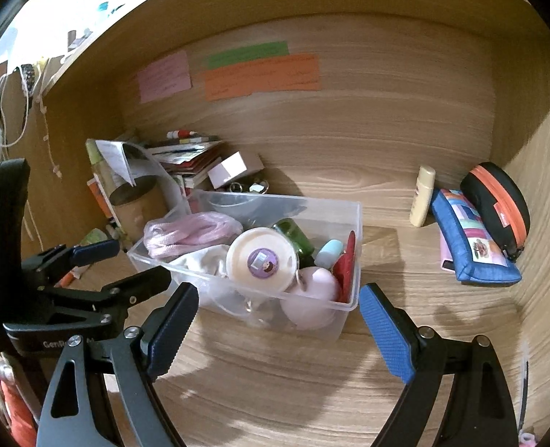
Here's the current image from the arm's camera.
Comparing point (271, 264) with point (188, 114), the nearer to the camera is point (271, 264).
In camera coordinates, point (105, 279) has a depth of 30 cm.
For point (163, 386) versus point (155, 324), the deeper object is point (163, 386).
